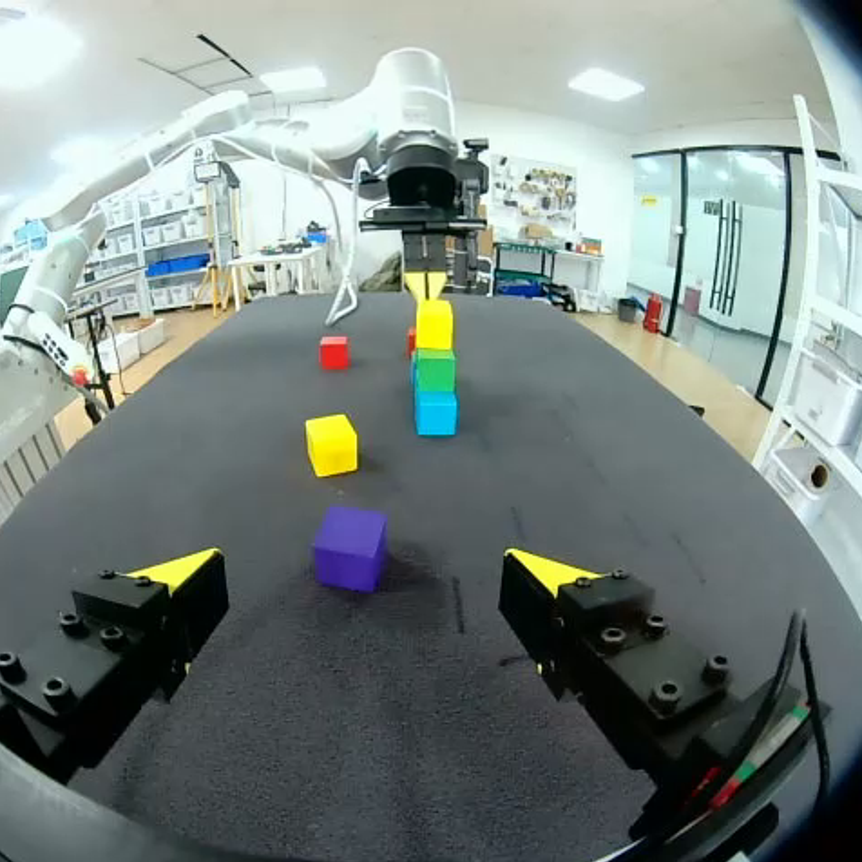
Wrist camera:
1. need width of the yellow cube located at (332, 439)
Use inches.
1.2 inches
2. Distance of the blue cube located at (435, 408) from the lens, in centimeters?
29.9 centimeters
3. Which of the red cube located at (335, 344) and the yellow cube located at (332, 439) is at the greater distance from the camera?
The red cube
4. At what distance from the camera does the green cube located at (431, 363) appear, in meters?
0.301 meters
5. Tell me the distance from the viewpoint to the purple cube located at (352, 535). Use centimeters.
17.5 centimeters
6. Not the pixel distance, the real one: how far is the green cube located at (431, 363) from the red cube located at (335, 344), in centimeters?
15.9 centimeters
